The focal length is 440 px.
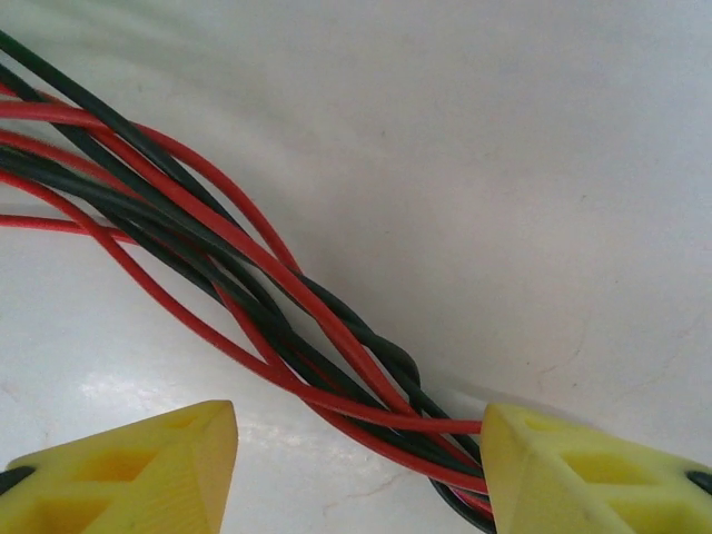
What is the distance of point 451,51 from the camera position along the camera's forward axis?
10.6 cm

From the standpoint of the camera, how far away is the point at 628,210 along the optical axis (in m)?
0.109

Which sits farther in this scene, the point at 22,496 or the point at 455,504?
the point at 455,504

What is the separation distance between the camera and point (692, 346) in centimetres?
11.3

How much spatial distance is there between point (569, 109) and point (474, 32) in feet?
0.098

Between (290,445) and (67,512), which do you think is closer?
(67,512)

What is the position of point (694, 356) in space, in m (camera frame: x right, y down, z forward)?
(0.089, 0.023, 0.113)

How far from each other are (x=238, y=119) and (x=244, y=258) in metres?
0.036

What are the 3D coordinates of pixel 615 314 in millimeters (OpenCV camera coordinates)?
(68, 12, 113)

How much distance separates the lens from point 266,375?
0.109 meters

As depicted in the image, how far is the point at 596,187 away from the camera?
0.357 feet

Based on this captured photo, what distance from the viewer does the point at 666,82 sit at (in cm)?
10.4

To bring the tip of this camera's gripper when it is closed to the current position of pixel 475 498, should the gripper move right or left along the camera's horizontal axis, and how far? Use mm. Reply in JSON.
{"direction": "right", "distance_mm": 32}

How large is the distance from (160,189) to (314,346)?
55mm

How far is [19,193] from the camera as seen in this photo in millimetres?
118

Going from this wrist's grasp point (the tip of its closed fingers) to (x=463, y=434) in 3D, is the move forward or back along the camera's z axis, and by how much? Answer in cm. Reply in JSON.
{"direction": "forward", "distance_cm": 2.1}

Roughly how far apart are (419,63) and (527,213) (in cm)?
4.6

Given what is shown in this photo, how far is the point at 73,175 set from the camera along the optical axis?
4.29 inches

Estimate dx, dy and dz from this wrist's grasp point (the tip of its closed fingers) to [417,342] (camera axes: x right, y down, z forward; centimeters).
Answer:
(1.6, -1.4, 2.3)

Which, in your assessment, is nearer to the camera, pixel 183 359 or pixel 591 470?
pixel 591 470

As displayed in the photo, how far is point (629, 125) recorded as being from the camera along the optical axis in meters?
0.106

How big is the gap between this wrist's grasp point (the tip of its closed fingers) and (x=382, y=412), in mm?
14

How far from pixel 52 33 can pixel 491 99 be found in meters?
0.113

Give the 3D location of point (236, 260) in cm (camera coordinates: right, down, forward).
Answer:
(-3.0, -0.2, 11.1)
